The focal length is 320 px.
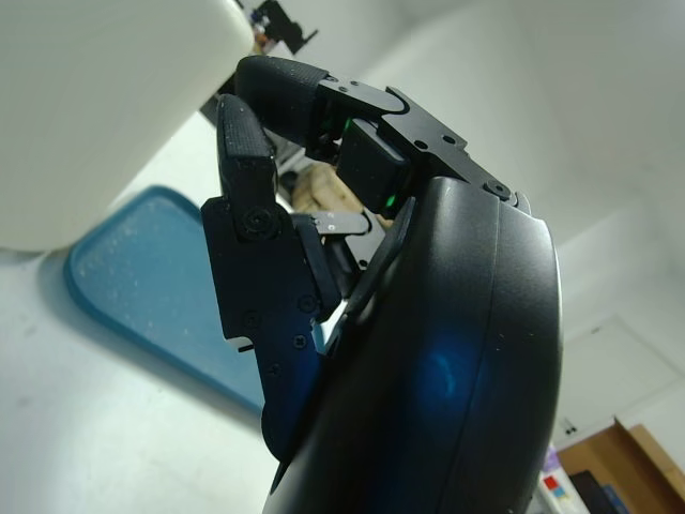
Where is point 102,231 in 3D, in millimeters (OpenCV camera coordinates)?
(-138, -12, 193)

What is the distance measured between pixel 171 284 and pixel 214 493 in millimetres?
123

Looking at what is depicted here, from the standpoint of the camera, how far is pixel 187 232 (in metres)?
0.26

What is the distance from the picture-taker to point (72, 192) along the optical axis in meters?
0.15

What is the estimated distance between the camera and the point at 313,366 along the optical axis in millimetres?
72

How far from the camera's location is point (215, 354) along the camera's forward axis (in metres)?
0.21

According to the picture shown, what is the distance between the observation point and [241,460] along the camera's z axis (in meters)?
0.18

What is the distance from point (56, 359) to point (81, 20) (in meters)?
0.13

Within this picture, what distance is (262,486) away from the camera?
0.18 m

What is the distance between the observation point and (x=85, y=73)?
0.383 ft

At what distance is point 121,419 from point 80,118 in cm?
13.2

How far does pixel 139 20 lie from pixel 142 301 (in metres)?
0.14

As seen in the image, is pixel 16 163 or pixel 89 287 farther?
pixel 89 287

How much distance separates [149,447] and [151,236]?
0.13m

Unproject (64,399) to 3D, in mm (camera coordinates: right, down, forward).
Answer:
(-112, 63, 133)

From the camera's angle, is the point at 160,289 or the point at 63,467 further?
the point at 160,289

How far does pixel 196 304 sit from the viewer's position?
221 millimetres

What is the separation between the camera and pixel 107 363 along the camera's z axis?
155 millimetres

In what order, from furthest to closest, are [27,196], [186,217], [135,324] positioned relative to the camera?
1. [186,217]
2. [135,324]
3. [27,196]

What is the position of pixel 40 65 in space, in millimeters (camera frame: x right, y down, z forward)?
(-101, -65, 108)

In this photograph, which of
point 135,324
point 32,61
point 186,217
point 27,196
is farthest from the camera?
point 186,217

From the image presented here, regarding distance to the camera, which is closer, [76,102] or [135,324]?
[76,102]

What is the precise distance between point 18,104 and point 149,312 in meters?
0.12
